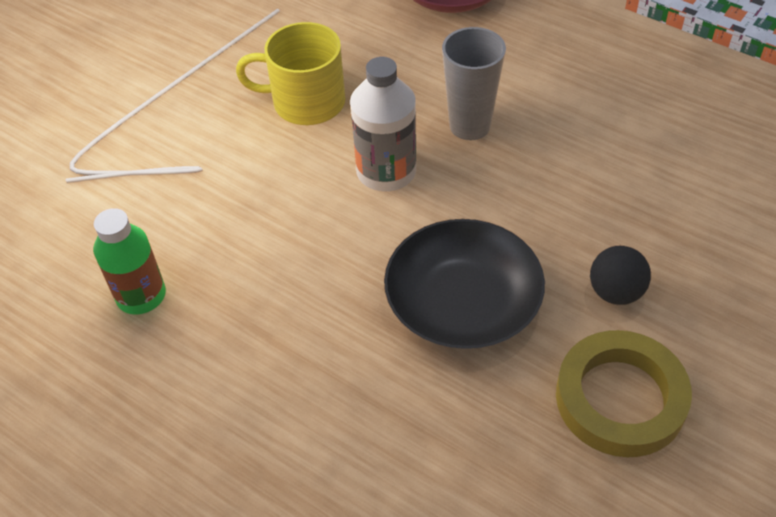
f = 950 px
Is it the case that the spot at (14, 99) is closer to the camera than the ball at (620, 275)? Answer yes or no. No
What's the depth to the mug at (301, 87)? ~40.9 inches
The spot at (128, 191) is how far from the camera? ~40.6 inches
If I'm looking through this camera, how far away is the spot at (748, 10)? ~45.0 inches
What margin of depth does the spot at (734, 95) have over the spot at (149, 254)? ~7.9 inches
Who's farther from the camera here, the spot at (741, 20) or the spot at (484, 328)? The spot at (741, 20)
